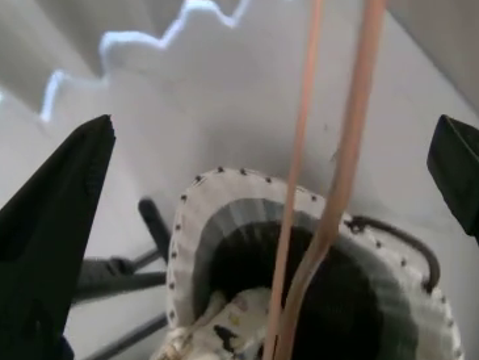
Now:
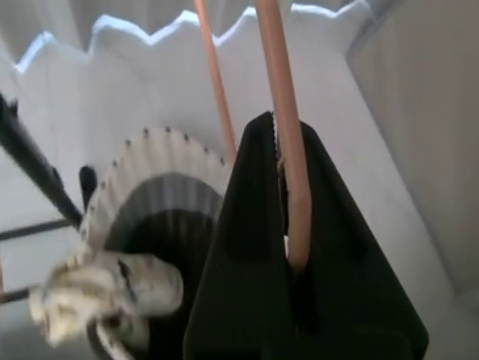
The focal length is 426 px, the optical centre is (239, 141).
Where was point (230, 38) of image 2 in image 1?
[245, 13]
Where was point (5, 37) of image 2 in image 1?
[17, 93]
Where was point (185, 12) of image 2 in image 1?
[188, 0]
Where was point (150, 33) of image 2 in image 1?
[159, 36]
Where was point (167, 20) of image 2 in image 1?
[172, 16]
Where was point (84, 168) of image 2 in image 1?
[142, 202]
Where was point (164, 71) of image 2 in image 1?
[186, 71]
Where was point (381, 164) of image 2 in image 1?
[445, 99]
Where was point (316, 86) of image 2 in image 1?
[351, 33]
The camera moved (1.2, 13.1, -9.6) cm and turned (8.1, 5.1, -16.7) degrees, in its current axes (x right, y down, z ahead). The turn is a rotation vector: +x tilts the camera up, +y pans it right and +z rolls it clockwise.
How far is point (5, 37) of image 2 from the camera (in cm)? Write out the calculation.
Match in image 1: (17, 93)
Lens distortion: small
Without the rotation = (17, 93) rotated by (-8.1, -5.1, 16.7) degrees = (-13, 82)
Parallax in y = 82 − 37 = 45 px
Pixels from centre = 82 − 141 = -59 px
Depth = (focal length × move down − pixels from centre × move ahead) / parallax = (426 × 13.1 − (-59) × (-9.6)) / 45 = (5580.6 − 566.4) / 45 = 5014.2 / 45 = 111.4 cm
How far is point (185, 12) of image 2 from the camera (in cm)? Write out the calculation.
Match in image 1: (188, 0)
Lens distortion: small
Without the rotation = (188, 0) rotated by (-8.1, -5.1, 16.7) degrees = (185, 49)
Parallax in y = 49 − 12 = 37 px
Pixels from centre = 49 − 141 = -92 px
Depth = (focal length × move down − pixels from centre × move ahead) / parallax = (426 × 13.1 − (-92) × (-9.6)) / 37 = (5580.6 − 883.2) / 37 = 4697.4 / 37 = 127.0 cm
